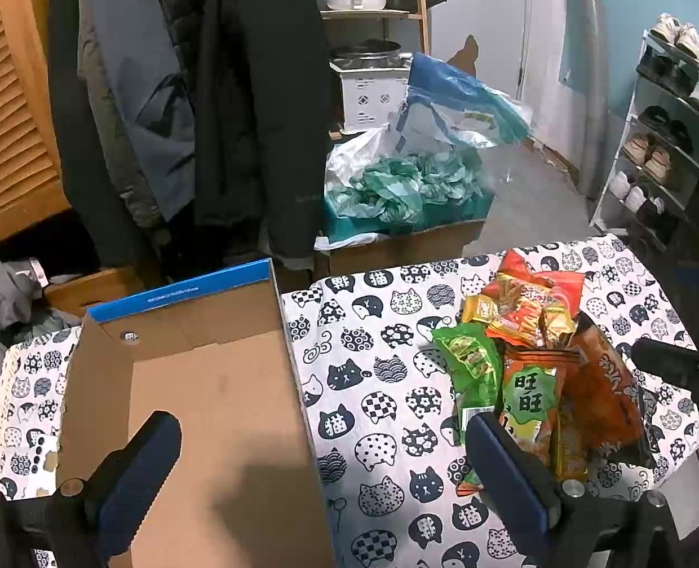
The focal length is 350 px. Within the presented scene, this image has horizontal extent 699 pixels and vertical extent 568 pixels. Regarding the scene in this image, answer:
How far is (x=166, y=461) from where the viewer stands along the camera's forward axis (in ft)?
0.274

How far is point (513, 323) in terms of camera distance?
0.356 meters

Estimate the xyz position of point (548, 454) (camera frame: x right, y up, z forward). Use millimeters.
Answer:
(213, -170, 285)

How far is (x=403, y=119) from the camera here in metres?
0.607

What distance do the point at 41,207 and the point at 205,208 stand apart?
41.8cm

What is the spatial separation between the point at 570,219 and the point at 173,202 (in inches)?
56.36

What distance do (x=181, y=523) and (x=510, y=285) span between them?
446 millimetres

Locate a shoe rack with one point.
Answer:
[661,131]

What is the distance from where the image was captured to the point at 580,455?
27.0cm

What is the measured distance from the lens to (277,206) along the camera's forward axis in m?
0.532

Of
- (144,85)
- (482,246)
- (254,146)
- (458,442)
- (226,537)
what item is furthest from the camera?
(482,246)

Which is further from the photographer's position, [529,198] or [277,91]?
[529,198]

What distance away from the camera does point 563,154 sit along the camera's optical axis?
1.553m

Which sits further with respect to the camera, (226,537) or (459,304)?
(459,304)

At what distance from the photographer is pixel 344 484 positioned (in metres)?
0.283

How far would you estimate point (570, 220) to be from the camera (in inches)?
48.50

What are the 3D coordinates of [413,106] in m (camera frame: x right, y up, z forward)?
(0.117, 0.315, 0.549)

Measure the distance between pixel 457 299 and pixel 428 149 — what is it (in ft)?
1.075

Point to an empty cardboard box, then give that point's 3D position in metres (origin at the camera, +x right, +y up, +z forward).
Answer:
[216,436], at (-0.142, -0.162, 0.325)
